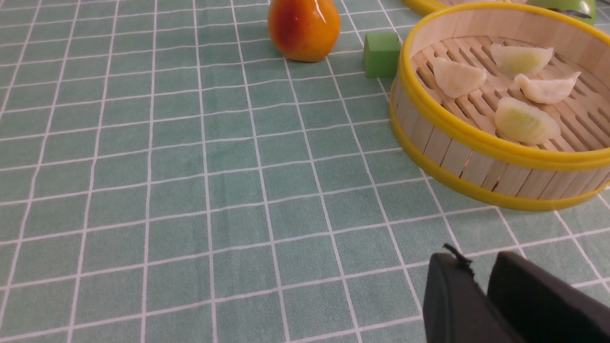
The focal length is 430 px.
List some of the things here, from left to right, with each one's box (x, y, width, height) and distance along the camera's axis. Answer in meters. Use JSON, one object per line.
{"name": "orange tomato", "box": [267, 0, 74, 62], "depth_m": 0.452}
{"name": "green block", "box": [363, 32, 38, 46], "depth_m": 0.451}
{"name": "round wooden steamer basket", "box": [389, 2, 221, 209], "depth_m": 0.346}
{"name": "dumpling", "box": [433, 57, 54, 42], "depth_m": 0.410}
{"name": "dumpling", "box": [490, 43, 63, 36], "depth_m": 0.432}
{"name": "dumpling", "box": [494, 97, 67, 48], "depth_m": 0.372}
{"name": "dumpling", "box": [514, 71, 67, 33], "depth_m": 0.402}

